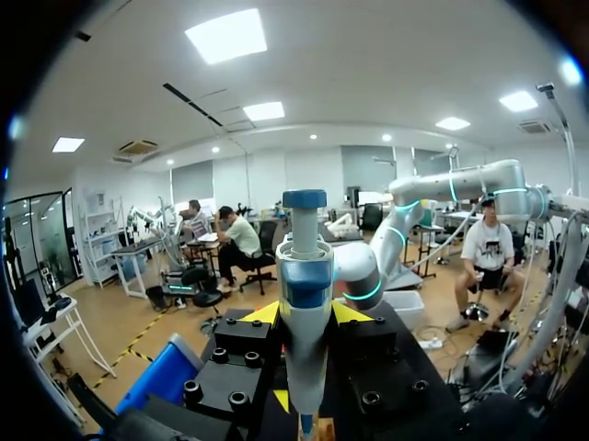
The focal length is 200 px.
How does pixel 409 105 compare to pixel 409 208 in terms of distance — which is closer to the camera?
pixel 409 208

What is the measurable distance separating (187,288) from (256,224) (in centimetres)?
214.3

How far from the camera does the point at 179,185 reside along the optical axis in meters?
5.141

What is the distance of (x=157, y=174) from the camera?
466.1 centimetres

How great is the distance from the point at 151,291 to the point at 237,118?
2.976 meters

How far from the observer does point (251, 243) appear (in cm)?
241.1

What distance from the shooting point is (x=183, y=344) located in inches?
8.87

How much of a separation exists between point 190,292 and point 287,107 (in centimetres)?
309.6

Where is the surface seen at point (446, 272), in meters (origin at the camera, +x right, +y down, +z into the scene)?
(2.187, 0.655, 2.343)

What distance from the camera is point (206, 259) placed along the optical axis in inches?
115.24

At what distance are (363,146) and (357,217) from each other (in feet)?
7.119

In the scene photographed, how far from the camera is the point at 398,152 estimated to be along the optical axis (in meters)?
5.178

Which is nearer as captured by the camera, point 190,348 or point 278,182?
point 190,348

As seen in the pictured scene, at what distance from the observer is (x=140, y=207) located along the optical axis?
391.2 centimetres

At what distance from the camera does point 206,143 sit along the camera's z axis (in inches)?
136.53

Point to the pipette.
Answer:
(305, 322)

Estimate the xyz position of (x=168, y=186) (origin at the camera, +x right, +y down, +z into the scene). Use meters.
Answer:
(-4.331, -1.376, 5.112)

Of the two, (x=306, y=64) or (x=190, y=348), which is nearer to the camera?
(x=190, y=348)
